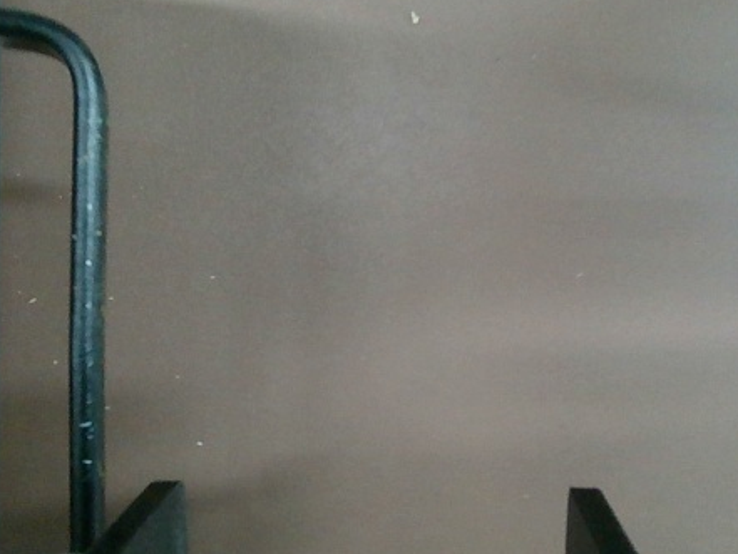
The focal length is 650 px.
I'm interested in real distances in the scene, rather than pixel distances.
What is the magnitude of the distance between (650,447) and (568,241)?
0.438ft

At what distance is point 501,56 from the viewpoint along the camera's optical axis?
0.344 meters

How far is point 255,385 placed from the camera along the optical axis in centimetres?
32.4

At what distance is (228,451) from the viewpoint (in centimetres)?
32.3

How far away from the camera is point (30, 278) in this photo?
0.993 feet

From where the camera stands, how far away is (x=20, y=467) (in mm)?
304

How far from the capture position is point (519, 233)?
0.349 metres

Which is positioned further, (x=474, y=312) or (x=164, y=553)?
(x=474, y=312)

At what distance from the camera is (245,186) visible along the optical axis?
320mm

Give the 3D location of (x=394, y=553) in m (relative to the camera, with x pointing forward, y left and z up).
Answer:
(0.341, -0.014, -0.146)

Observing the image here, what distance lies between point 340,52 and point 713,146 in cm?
22.7

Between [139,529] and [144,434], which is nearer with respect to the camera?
[139,529]

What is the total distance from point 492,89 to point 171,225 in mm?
179

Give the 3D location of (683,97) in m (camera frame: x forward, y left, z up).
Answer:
(0.367, -0.185, 0.105)

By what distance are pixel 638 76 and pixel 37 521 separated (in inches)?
15.17

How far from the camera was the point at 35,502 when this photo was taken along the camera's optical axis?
30.6 cm
